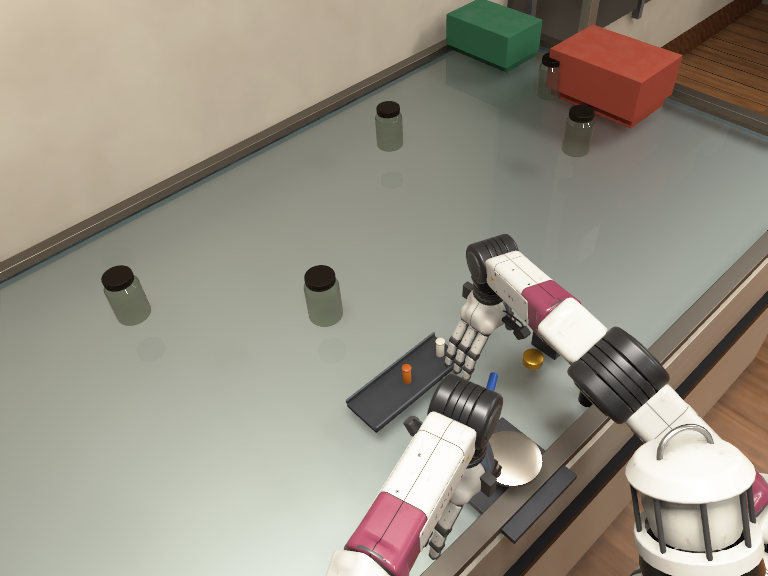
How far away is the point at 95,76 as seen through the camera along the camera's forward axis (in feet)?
5.618

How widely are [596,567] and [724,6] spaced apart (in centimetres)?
366.9

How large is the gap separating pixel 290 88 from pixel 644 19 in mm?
2305

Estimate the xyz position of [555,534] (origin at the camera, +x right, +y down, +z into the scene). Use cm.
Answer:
(35.9, 51.6, 141.5)

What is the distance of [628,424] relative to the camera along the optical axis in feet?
2.832

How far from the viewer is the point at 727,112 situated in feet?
6.754

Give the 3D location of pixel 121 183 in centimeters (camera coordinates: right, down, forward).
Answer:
(-74.5, -29.7, 191.7)

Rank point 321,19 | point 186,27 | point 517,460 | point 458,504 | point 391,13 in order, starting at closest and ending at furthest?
point 458,504 → point 517,460 → point 186,27 → point 321,19 → point 391,13

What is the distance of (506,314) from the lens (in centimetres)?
119.2

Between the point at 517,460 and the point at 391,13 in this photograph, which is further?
the point at 391,13

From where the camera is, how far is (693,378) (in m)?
1.672

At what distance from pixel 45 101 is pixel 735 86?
143.70 inches

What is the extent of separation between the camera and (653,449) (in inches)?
27.94

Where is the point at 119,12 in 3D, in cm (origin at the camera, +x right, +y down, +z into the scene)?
(-65.5, -68.3, 167.3)

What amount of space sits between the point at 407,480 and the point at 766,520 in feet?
1.654

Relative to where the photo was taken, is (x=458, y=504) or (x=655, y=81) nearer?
(x=458, y=504)

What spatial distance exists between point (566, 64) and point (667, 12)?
2.063m

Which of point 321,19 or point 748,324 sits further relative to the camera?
point 321,19

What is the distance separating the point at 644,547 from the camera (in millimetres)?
698

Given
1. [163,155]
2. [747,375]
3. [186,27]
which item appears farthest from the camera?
[747,375]

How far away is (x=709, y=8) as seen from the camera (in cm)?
403.8

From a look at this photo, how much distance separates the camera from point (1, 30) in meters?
1.515

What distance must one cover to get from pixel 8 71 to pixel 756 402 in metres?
2.501
